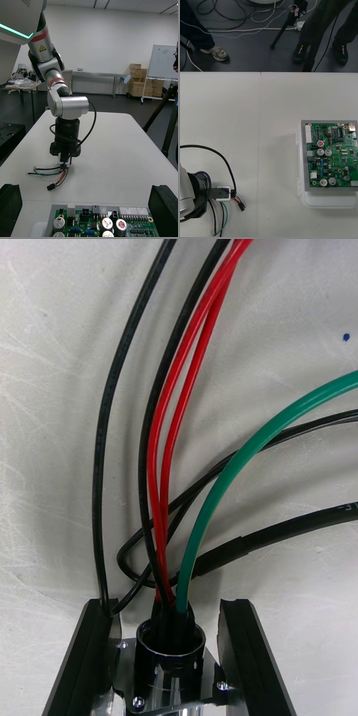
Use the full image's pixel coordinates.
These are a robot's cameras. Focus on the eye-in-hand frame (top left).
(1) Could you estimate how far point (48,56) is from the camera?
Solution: approximately 59.1 cm
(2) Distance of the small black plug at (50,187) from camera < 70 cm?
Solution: yes
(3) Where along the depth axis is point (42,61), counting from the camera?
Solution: approximately 59.9 cm
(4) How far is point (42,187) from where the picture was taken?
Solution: approximately 47.7 cm
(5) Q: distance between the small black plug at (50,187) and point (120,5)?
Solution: approximately 538.8 cm
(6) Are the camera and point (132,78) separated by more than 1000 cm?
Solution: no
